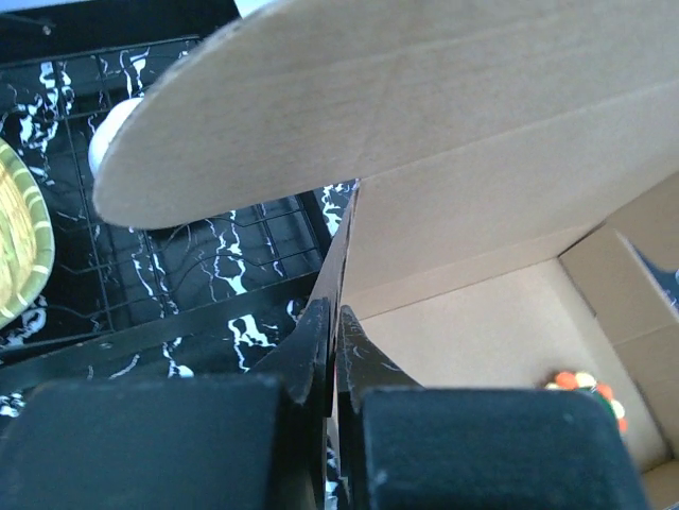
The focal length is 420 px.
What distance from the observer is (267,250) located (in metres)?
0.35

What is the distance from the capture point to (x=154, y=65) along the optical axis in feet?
1.32

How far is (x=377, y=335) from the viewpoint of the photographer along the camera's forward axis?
1.075 feet

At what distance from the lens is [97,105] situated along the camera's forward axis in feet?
1.24

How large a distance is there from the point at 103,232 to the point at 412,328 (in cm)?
26.4

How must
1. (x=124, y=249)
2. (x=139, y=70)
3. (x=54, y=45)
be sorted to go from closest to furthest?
(x=124, y=249), (x=54, y=45), (x=139, y=70)

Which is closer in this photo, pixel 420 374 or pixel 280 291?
pixel 280 291

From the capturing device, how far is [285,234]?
35.6cm

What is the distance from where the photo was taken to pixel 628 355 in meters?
0.34

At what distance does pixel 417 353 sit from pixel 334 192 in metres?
0.16

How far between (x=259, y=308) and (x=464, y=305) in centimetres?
17.0

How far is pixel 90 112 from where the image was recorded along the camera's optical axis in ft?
1.23

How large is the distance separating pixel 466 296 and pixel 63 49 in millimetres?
416

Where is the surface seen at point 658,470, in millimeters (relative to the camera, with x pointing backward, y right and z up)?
(-316, 244, -162)

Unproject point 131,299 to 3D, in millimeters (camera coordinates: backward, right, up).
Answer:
(-320, -163, -31)

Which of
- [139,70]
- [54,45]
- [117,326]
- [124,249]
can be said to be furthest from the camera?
[139,70]

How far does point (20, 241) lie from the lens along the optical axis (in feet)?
0.92

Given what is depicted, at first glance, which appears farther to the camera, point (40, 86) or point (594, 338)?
point (40, 86)

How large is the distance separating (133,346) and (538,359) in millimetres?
308

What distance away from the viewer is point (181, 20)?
14.81 inches

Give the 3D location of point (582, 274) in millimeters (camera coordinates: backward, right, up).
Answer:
(-356, 210, -14)

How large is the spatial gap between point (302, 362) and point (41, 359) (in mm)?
220

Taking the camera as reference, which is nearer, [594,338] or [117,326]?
[117,326]
